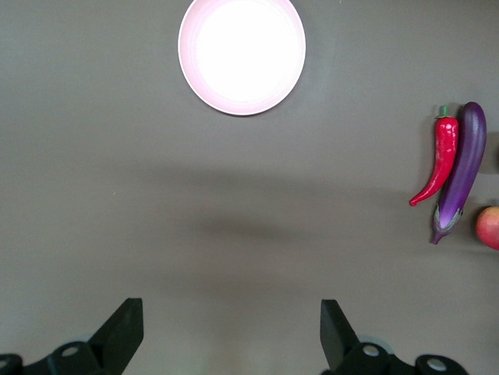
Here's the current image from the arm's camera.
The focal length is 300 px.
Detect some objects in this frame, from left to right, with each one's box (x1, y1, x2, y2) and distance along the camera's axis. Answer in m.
- pink plate: [179, 0, 306, 116], 0.482 m
- red chili pepper: [409, 105, 458, 206], 0.491 m
- purple eggplant: [433, 102, 487, 245], 0.482 m

